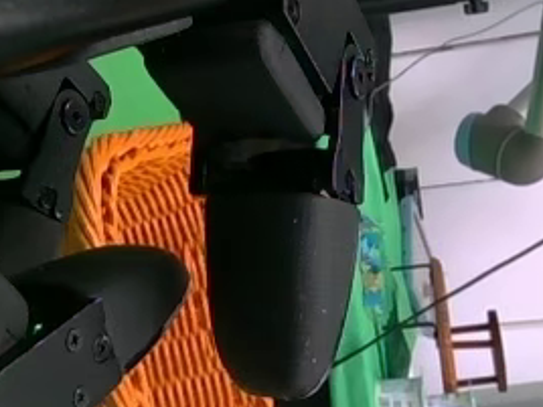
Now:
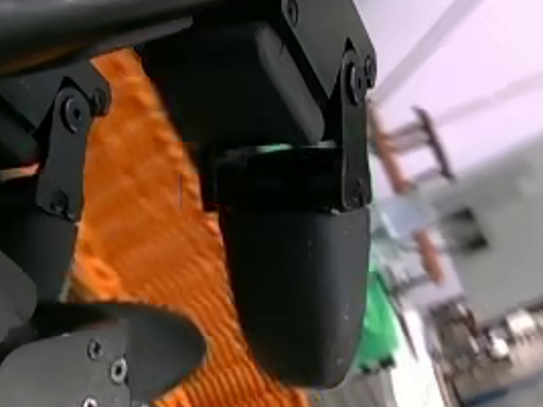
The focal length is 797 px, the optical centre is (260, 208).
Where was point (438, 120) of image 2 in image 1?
[505, 323]
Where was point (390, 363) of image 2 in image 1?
out of view
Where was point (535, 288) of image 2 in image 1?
out of view
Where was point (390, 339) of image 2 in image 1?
out of view
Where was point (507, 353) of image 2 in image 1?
out of view
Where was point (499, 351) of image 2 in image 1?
out of view
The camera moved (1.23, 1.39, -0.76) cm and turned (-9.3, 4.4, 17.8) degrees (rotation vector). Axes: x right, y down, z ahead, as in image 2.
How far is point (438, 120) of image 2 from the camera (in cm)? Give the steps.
Match in image 1: (505, 323)
Lens distortion: small
Without the rotation = (505, 323) rotated by (9.3, -4.4, -17.8) degrees = (443, 125)
Disparity in x = 443 - 438 = 5 px, too small to triangulate
Depth by eye ≈ 195.8 cm
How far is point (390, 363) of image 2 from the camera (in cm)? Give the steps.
Match in image 1: out of view, so can't triangulate
Depth by eye ≈ 105.3 cm
